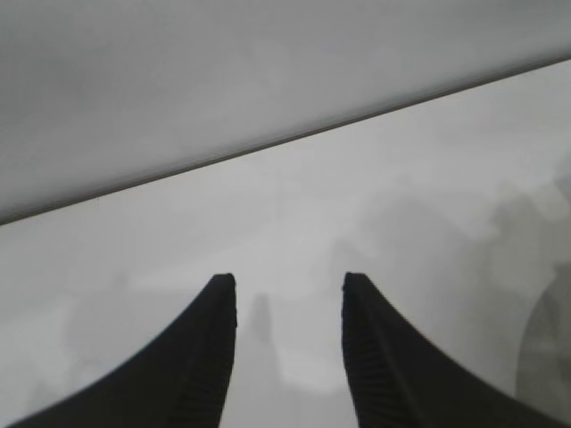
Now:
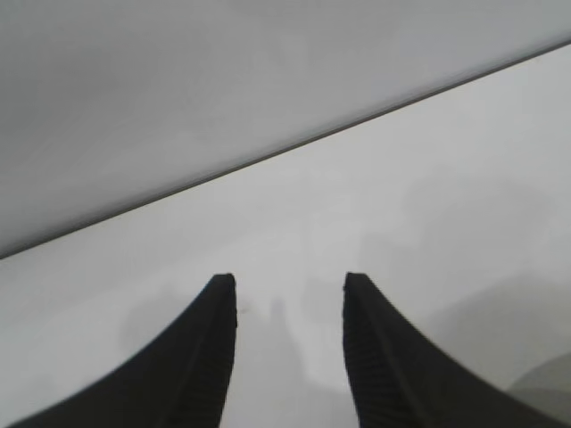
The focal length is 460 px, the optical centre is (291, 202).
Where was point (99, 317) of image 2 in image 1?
[36, 321]
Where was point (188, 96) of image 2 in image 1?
[157, 82]
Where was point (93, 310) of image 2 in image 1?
[30, 312]
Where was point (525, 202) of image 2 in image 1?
[503, 225]
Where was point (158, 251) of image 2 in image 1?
[110, 251]
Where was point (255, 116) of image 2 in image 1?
[230, 111]
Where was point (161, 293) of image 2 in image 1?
[109, 298]
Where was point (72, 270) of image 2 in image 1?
[10, 266]
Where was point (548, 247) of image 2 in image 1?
[523, 273]
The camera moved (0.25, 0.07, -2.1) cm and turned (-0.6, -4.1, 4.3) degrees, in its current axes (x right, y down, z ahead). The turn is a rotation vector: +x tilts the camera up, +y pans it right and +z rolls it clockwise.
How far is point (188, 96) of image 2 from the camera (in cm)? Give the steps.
Same point in image 1: (157, 82)
Lens distortion: small
With the camera's turn undone = (157, 82) rotated by (0.6, 4.1, -4.3) degrees = (183, 88)
Shift in y = 88 - 96 = -8 px, too small to triangulate
Depth by eye ~ 25.0 cm
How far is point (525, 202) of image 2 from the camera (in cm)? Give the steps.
Same point in image 1: (503, 225)
Lens distortion: small
With the camera's turn undone = (503, 225) rotated by (0.6, 4.1, -4.3) degrees = (545, 203)
Shift in x = 545 - 525 = 20 px
Pixels from centre = 545 - 291 = 254 px
Depth = (focal length * move right - pixels from centre * move ahead) / shift = (460 * 0.25 - 254 * (-2.1)) / 20 = (115 - (-533.4)) / 20 = 648.4 / 20 = 32.4 cm
